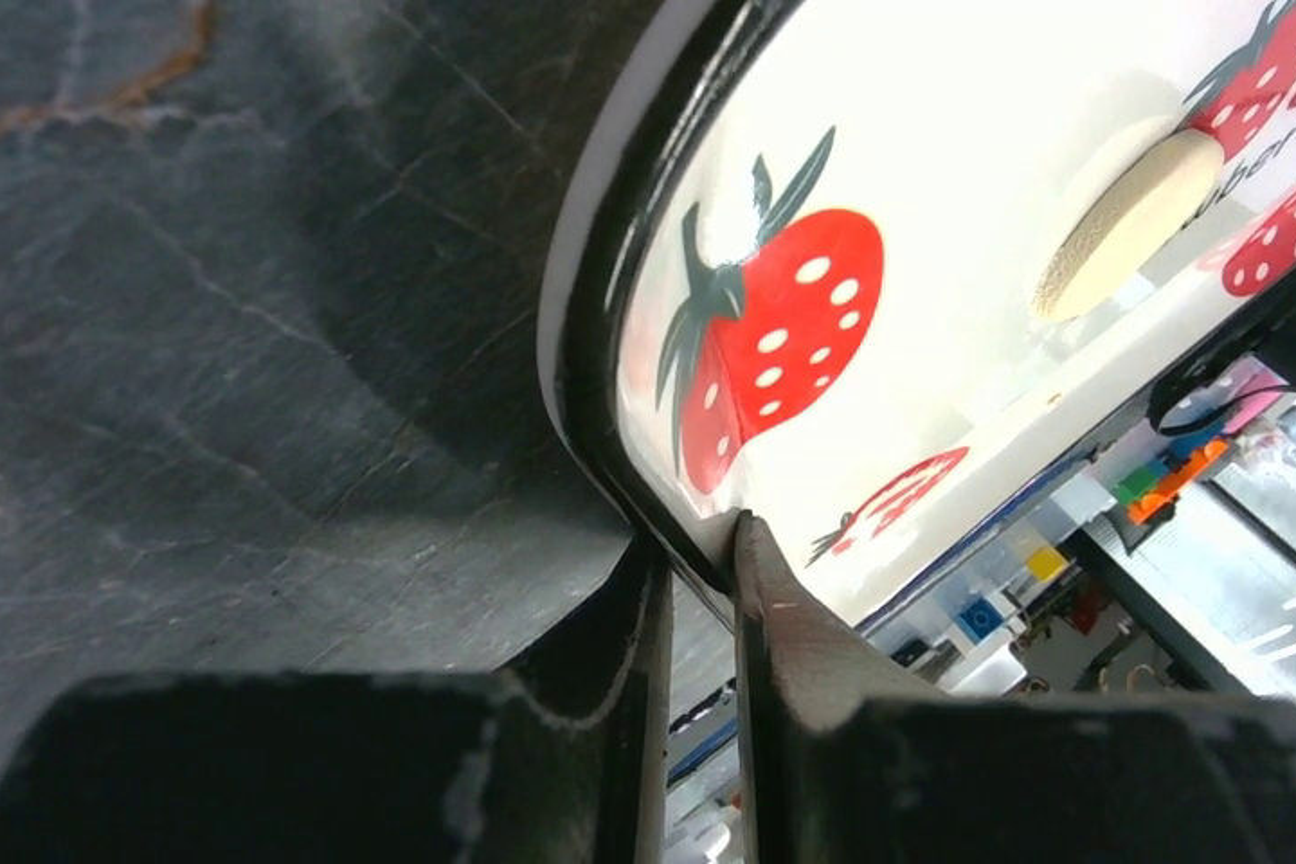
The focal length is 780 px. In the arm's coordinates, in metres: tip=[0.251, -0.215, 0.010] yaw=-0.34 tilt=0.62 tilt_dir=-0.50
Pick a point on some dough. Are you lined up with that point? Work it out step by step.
Dough: at (1138, 215)
Spot straight below the gripper: (690, 514)
Gap right in the image ≈ 0.112 m
Gap up in the image ≈ 0.024 m
Image right, in the arm's axes = (cos(yaw), sin(yaw)) = (cos(-0.34), sin(-0.34)) = (0.943, -0.333)
Image up, in the arm's axes = (-sin(yaw), cos(yaw)) = (0.333, 0.943)
Move = gap right * image right + gap up * image up = 0.112 * (0.943, -0.333) + 0.024 * (0.333, 0.943) = (0.114, -0.015) m
Target = tip + move = (0.251, -0.215) + (0.114, -0.015) = (0.365, -0.230) m
Length of the move = sqrt(0.114^2 + (-0.015)^2) = 0.115 m
Lined up (within 0.02 m)? 0.115 >= 0.02, so no
